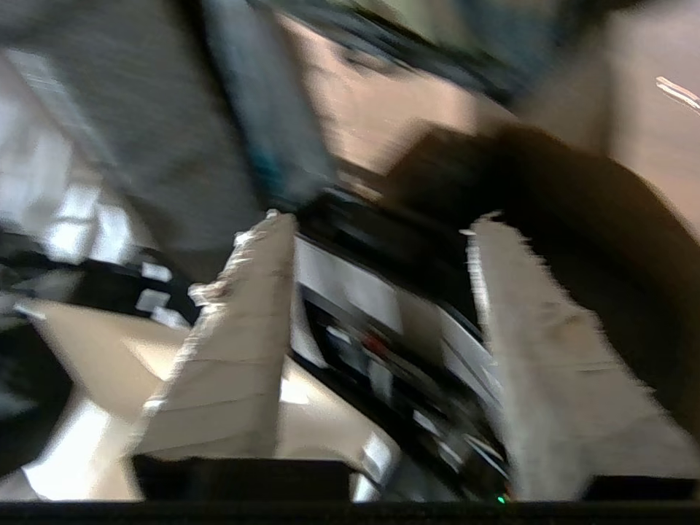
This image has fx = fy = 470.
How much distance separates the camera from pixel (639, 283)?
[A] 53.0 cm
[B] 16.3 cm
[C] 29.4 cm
A
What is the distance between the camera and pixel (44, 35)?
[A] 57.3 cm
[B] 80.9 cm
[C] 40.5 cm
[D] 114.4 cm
A
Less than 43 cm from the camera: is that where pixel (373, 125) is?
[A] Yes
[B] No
B
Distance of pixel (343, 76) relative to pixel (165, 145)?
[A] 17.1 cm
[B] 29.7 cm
B
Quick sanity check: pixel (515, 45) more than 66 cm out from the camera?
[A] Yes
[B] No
B
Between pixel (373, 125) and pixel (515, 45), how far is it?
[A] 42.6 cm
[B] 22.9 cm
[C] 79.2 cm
A
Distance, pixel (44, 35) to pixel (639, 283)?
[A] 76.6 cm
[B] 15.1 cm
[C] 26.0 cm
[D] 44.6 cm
A
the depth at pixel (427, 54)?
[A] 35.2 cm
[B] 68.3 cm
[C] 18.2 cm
A
